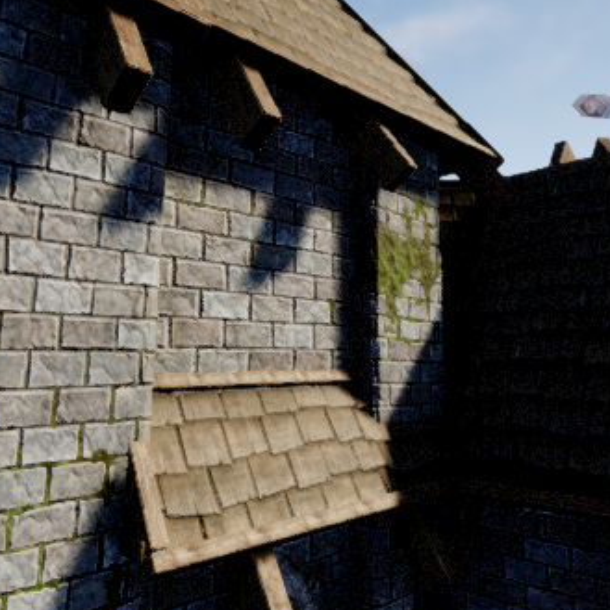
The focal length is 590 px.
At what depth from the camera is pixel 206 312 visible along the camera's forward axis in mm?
4071

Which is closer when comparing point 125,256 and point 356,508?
point 125,256

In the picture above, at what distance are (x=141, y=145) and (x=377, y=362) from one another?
2.47 metres

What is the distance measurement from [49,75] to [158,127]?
647mm

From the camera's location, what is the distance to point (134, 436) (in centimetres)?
349

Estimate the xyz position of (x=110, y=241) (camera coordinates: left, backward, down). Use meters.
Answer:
(1.07, -3.44, -0.37)

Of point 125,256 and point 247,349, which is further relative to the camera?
point 247,349

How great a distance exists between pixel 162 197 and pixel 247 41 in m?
1.12

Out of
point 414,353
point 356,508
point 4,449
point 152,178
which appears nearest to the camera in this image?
point 4,449

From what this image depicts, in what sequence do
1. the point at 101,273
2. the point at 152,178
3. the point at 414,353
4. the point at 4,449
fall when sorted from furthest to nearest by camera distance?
the point at 414,353 → the point at 152,178 → the point at 101,273 → the point at 4,449

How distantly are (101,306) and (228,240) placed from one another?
111 cm

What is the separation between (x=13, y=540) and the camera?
3.08 meters

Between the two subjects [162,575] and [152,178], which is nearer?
[162,575]

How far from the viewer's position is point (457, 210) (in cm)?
685

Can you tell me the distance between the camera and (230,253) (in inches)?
166

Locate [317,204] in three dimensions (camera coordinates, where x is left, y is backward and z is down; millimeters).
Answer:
(-125, -4804, -839)

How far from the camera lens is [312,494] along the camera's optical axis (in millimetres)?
4038

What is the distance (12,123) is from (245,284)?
1765 millimetres

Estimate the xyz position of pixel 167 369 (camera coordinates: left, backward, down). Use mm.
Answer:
(832, -3869, 380)

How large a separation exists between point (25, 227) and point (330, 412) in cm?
249

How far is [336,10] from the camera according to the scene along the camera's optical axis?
18.4 feet

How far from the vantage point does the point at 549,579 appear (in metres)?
4.80

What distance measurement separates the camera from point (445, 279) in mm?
6312
